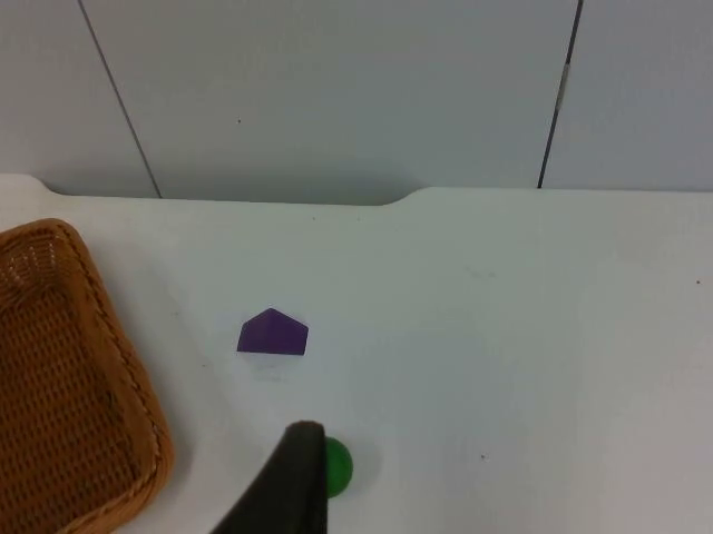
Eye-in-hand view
What's the camera depth reading for pixel x=563, y=396? A rough figure will do. Spell it out. Answer: five hundred forty-four millimetres
What's the camera depth reading for pixel x=154, y=197? A rough figure will do. Spell it out. Answer: seven hundred fifty-eight millimetres
What's the camera depth reading for pixel x=118, y=221? A rough figure will do. Spell it out. Answer: six hundred ninety-nine millimetres
What's the camera depth reading for pixel x=570, y=501? A rough figure will do. Spell it out. Answer: four hundred ninety-one millimetres
What's the camera depth reading for pixel x=293, y=308? A rough figure will do. Spell it out. Answer: six hundred sixteen millimetres
What's the camera depth reading for pixel x=382, y=41? A rough figure will do. Spell it out. Answer: five hundred sixty-six millimetres
